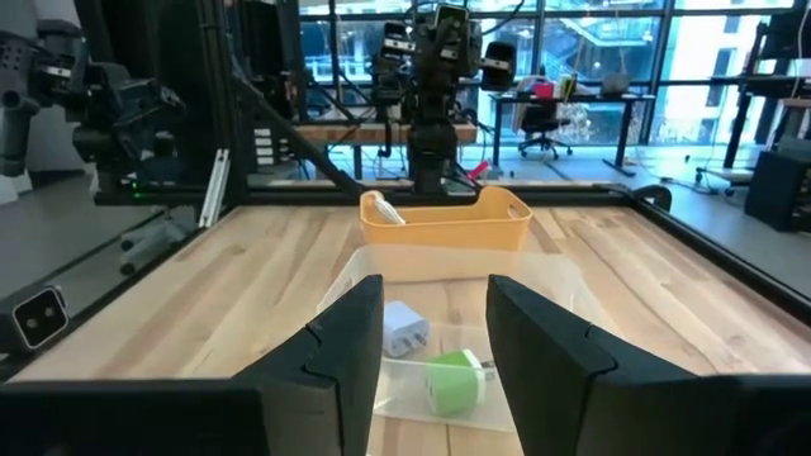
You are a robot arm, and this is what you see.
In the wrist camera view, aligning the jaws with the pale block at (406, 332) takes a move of 0.3 inches to the left and 6.1 inches down.
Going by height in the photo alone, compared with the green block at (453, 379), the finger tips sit higher.
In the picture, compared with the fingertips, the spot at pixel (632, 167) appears higher.
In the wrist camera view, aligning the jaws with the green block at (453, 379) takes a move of 1.0 inches to the right and 5.7 inches down.
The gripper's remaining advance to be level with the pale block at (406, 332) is 8.2 inches.
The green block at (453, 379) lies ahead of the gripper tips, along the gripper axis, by 5.4 inches.
